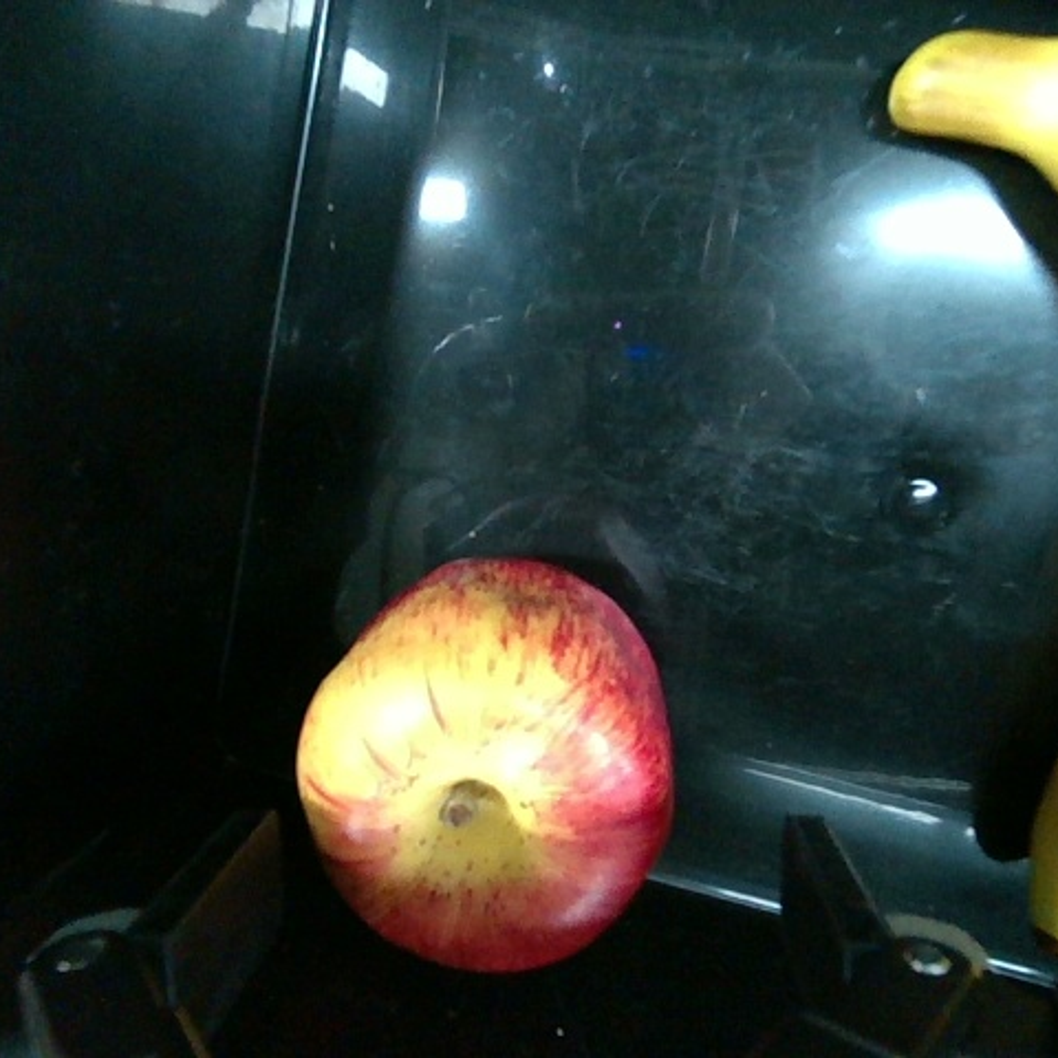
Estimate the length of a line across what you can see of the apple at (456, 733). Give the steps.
Actual span ≈ 6.5 cm
Edge pixels: (353, 647), (637, 884)
Span in pixels = √((637 − 353)² + (884 − 647)²) = 370 px
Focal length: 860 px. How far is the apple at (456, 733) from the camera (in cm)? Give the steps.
Distance = focal length × actual span / span in pixels = 860 × 6.5 / 370 = 15.1 cm
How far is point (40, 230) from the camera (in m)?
0.122
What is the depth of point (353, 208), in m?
0.184
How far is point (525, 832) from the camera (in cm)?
14.2
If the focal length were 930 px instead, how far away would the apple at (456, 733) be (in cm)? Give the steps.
Distance = focal length × actual span / span in pixels = 930 × 6.5 / 370 = 16.3 cm
